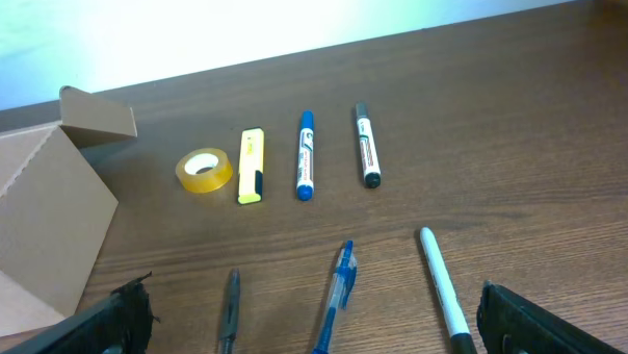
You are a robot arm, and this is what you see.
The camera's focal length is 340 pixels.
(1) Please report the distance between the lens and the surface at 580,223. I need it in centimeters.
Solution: Around 26.1 centimeters.
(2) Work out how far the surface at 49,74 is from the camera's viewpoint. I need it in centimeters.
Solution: Around 57.0 centimeters.
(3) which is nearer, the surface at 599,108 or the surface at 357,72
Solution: The surface at 599,108.
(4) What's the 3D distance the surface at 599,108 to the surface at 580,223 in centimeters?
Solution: Around 17.7 centimeters.
